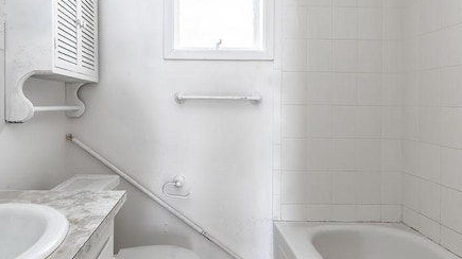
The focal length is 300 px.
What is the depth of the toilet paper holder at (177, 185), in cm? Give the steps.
Edges: (161, 192), (189, 192)
Actual size: about 16.7 cm
Apparent size = 189 - 161 = 28 px
Depth = focal length * actual size / apparent size = 300 * 16.7 / 28 = 178.9 cm
